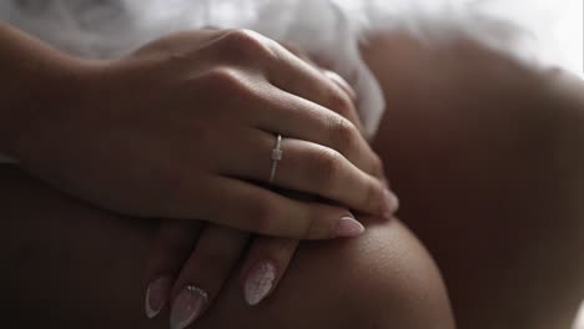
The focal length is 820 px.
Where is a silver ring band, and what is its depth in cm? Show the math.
Position in the image: (276, 157)
Endpoints: (271, 182), (280, 135)
Apparent size = √((280 - 271)² + (182 - 135)²) = 48 px
Real size ≈ 1.8 cm
Depth = focal length · real size / apparent size = 820 · 1.8 / 48 = 30.8 cm
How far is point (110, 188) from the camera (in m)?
0.301
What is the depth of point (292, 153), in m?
0.307
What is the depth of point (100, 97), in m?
0.306
